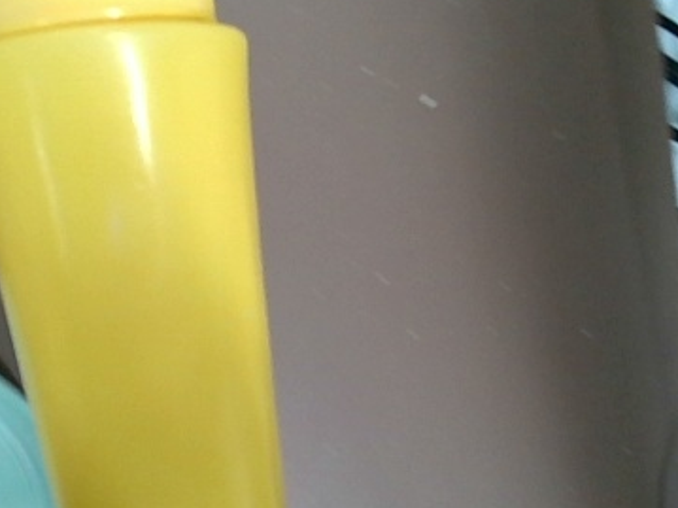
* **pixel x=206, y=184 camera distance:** 9.0 cm
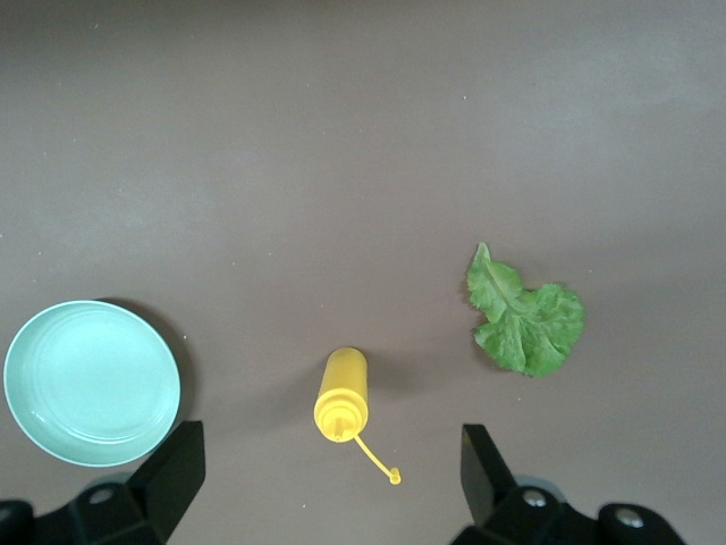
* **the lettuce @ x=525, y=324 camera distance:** 51.0 cm
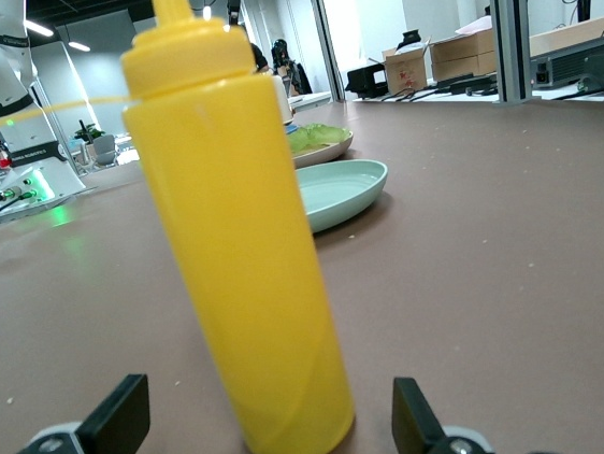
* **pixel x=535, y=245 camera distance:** 25.6 cm
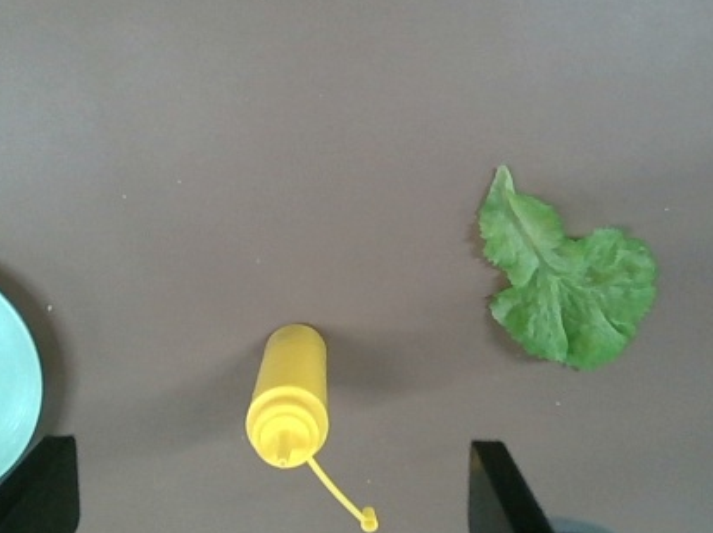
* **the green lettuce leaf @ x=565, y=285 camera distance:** 51.9 cm
